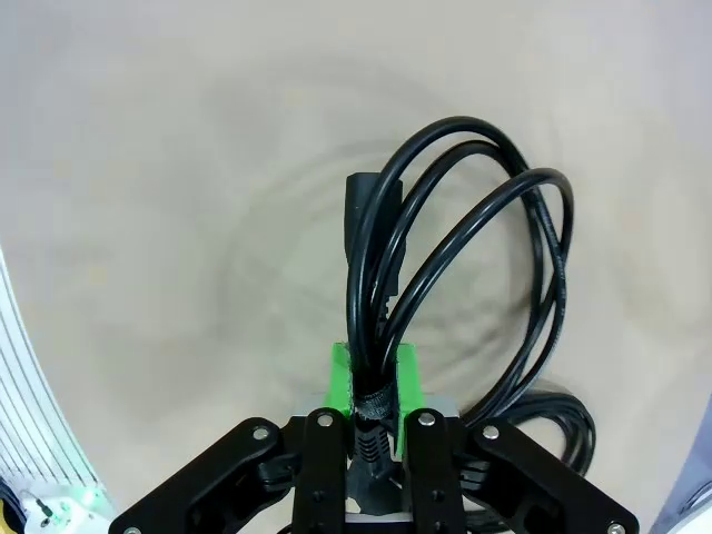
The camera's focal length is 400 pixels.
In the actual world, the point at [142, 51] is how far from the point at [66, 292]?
154 millimetres
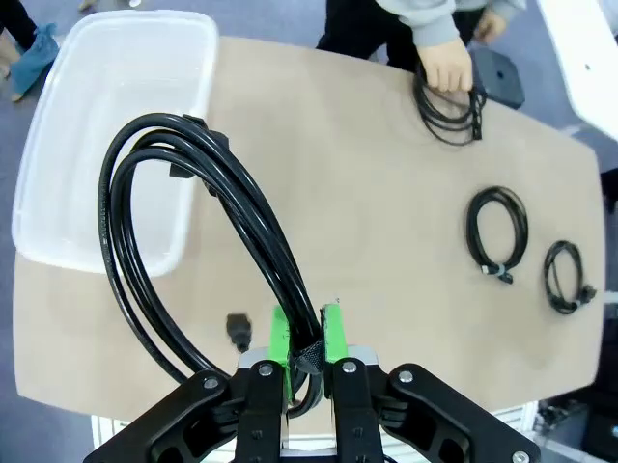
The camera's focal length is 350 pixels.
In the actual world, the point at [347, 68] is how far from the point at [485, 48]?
1126 millimetres
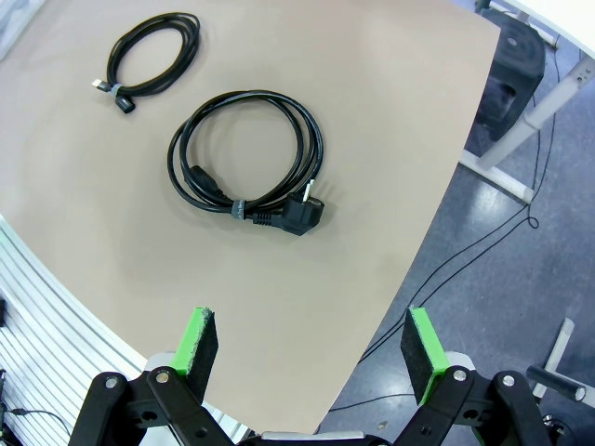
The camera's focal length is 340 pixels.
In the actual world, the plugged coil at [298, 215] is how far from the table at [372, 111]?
147 millimetres
